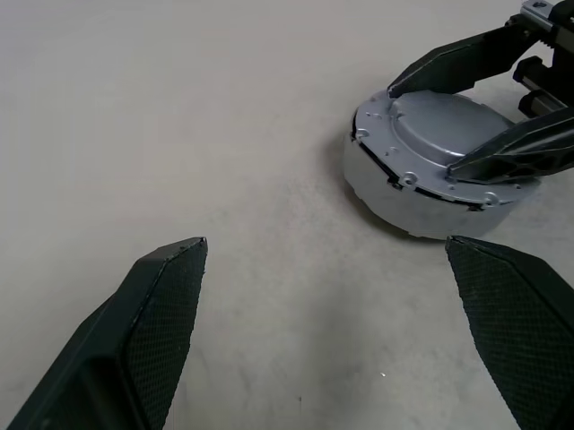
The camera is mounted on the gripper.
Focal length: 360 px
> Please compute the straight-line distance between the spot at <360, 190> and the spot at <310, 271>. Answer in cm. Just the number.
4.9
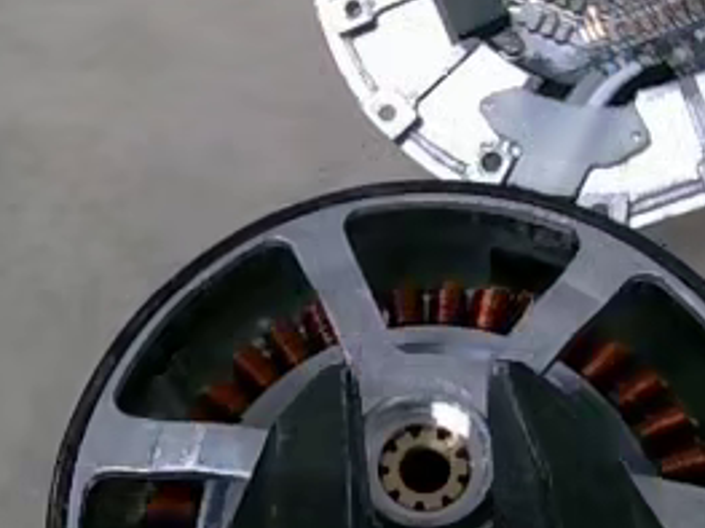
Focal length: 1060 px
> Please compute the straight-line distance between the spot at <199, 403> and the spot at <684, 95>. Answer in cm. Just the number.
7.2
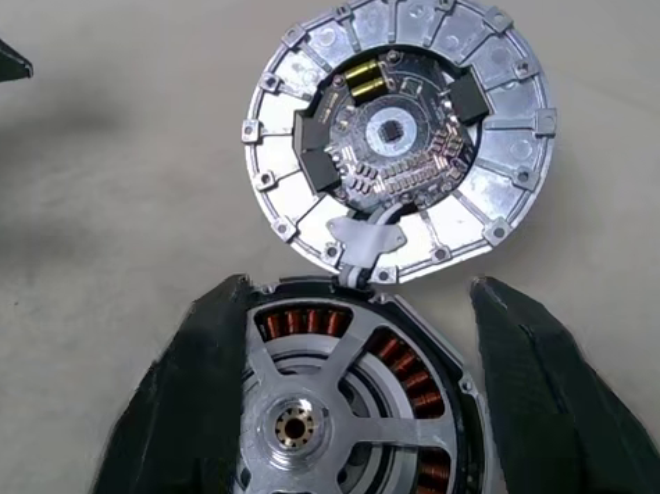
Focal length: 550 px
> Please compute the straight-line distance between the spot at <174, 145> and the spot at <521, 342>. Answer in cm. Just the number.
17.9
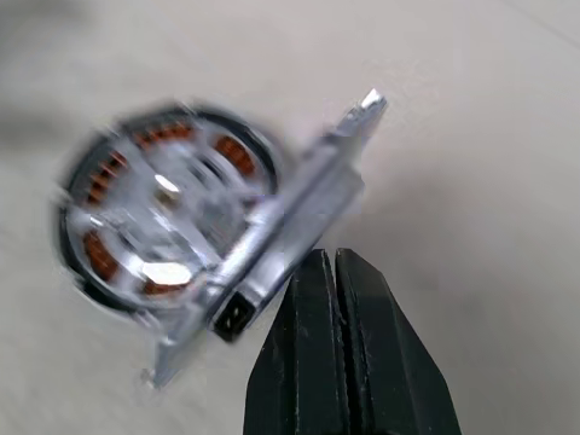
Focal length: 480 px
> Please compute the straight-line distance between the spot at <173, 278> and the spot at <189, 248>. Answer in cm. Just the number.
1.1
